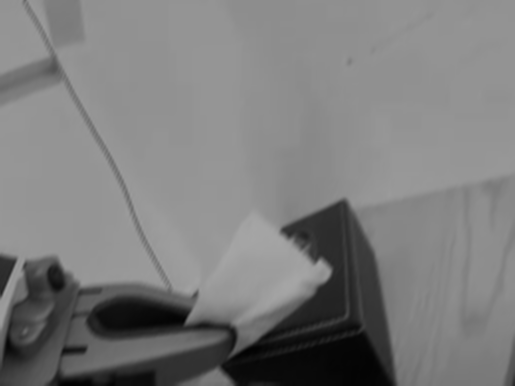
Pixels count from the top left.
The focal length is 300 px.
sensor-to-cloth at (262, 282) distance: 6.9 in
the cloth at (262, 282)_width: 2.2 in
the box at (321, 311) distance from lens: 8.1 in
